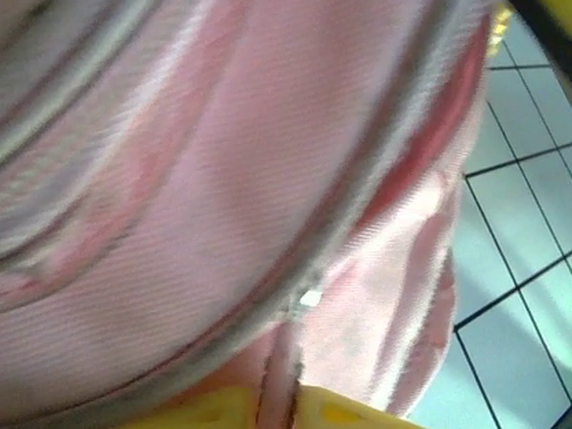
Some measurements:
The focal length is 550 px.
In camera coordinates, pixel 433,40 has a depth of 0.081 meters.
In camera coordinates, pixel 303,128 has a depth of 0.081 meters.
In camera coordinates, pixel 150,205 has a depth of 0.076 meters.
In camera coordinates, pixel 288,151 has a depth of 0.081 meters.
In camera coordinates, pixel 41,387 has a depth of 0.075 meters.
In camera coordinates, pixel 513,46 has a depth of 0.627 meters.
